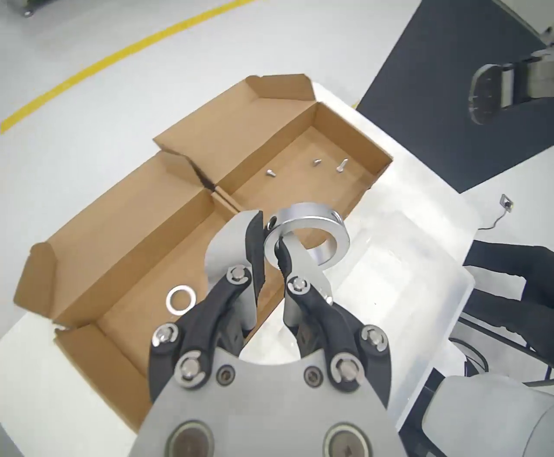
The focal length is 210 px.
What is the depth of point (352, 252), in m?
0.435
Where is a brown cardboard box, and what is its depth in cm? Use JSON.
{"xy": [102, 276], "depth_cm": 30.8}
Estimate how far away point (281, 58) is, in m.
1.619
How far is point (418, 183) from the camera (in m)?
0.513
